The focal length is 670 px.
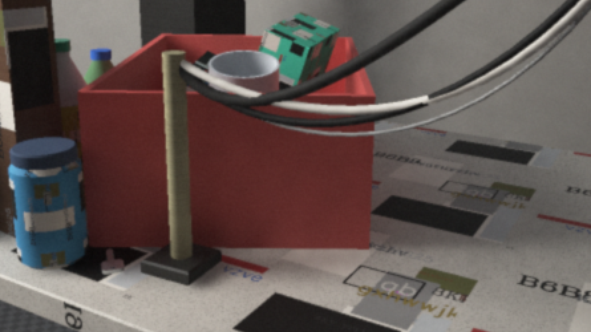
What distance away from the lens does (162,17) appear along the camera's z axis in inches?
81.01

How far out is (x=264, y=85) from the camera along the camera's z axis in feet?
2.291

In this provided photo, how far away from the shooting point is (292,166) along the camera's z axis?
2.291 feet

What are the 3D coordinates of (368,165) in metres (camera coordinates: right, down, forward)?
(0.076, -0.001, 0.696)

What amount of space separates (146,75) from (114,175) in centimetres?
26.0

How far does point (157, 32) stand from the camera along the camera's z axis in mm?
2085

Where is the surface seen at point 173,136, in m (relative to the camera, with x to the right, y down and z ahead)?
(-0.114, -0.029, 0.631)

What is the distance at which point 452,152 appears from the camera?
104.6 centimetres

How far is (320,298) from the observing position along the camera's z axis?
634 millimetres

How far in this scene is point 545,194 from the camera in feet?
2.887

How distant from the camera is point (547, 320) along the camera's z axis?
598 mm

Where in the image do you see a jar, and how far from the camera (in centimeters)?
(48, 202), 65.6 centimeters
